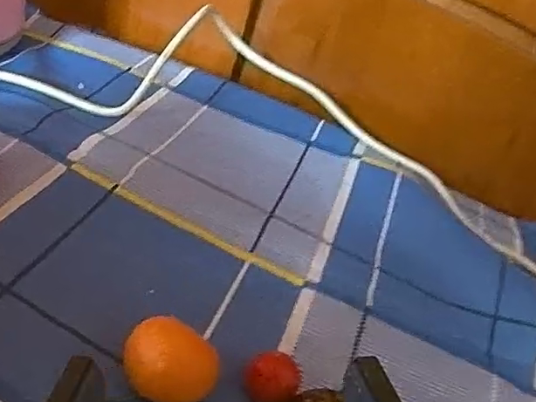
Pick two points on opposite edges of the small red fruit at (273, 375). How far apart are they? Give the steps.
Actual span: about 2.6 cm
Edge pixels: (248, 394), (295, 361)
Apparent span = sqrt((295 - 248)^2 + (394 - 361)^2) = 57 px
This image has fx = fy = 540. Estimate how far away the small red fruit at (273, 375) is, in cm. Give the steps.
Depth = focal length * actual span / apparent span = 540 * 2.6 / 57 = 24.6 cm
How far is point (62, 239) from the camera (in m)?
0.283
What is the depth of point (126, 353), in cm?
21.7
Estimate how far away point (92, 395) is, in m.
0.103
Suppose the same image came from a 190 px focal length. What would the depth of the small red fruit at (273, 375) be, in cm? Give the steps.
Depth = focal length * actual span / apparent span = 190 * 2.6 / 57 = 8.7 cm
